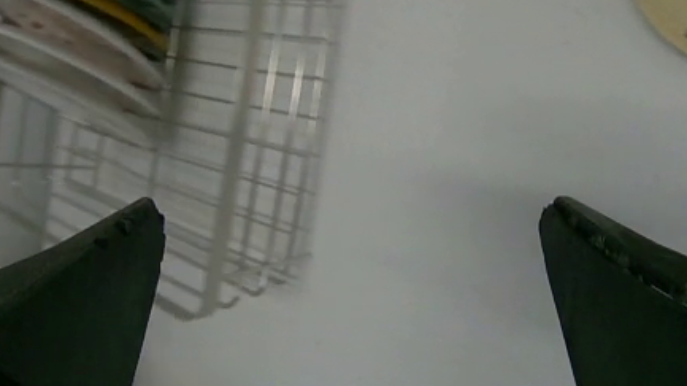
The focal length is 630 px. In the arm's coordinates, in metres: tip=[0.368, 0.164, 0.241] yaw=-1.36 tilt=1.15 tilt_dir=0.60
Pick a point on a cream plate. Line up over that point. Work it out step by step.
Cream plate: at (76, 104)
Where the gripper would land: (651, 210)
Gap right in the picture ~ -0.408 m
Gap up in the picture ~ 0.095 m
Picture right, in the arm's axes = (cos(yaw), sin(yaw)) = (cos(-1.36), sin(-1.36)) = (0.209, -0.978)
Picture up, in the arm's axes = (-sin(yaw), cos(yaw)) = (0.978, 0.209)
Move = gap right * picture right + gap up * picture up = -0.408 * (0.209, -0.978) + 0.095 * (0.978, 0.209) = (0.008, 0.419) m
Target = tip + move = (0.368, 0.164) + (0.008, 0.419) = (0.376, 0.583) m
Length of the move = sqrt(0.008**2 + 0.419**2) = 0.419 m
Lined up to begin with (within 0.02 m)? 0.419 >= 0.02, so no
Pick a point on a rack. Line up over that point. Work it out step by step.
Rack: at (232, 53)
Where the gripper would land: (651, 210)
Gap right in the picture ~ -0.344 m
Gap up in the picture ~ 0.147 m
Picture right, in the arm's axes = (cos(yaw), sin(yaw)) = (cos(-1.36), sin(-1.36)) = (0.209, -0.978)
Picture up, in the arm's axes = (-sin(yaw), cos(yaw)) = (0.978, 0.209)
Move = gap right * picture right + gap up * picture up = -0.344 * (0.209, -0.978) + 0.147 * (0.978, 0.209) = (0.072, 0.367) m
Target = tip + move = (0.368, 0.164) + (0.072, 0.367) = (0.440, 0.531) m
Length of the move = sqrt(0.072**2 + 0.367**2) = 0.374 m
Lined up to begin with (within 0.02 m)? 0.374 >= 0.02, so no
